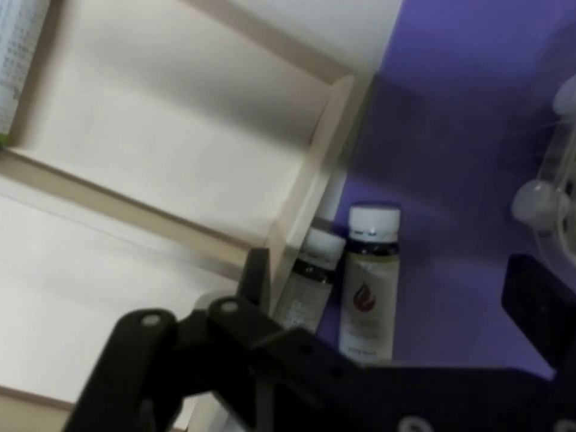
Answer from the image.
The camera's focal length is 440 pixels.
Operator: Estimate the camera's range to the small bottle located at (305, 293).
Robot: 18.2 centimeters
Operator: how far away is the point at (43, 176) from the camera in this shot
Robot: 17.2 centimeters
Operator: the point at (499, 377) further from lens than the point at (543, 180)
Answer yes or no.
Robot: No
Operator: Tell me the distance from the viewpoint to the point at (231, 93).
Robot: 18.5 centimeters
Operator: Please tell me the depth of the point at (342, 188) as seen from the camera.
Robot: 20.2 centimeters
Operator: From the small bottle located at (305, 293), how far is the point at (488, 285)?
Robot: 10.7 centimeters
